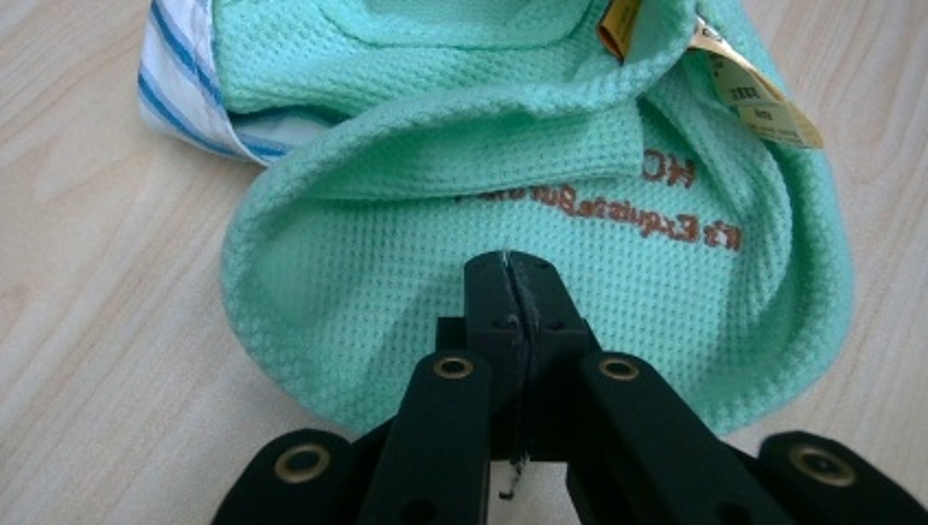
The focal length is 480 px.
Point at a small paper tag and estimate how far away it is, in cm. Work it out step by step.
Position in the image: (771, 114)
Edges: (692, 37), (801, 145)
Size in the image = √((801 - 692)² + (145 - 37)²) = 153 px
True size ≈ 3.1 cm
Depth = focal length · true size / size in the image = 480 · 3.1 / 153 = 9.7 cm
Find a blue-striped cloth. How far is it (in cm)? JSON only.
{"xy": [182, 110], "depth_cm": 10.9}
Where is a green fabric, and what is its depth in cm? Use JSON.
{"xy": [677, 213], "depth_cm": 12.0}
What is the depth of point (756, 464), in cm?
5.7
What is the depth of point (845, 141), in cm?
13.7
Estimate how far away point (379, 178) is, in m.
0.092
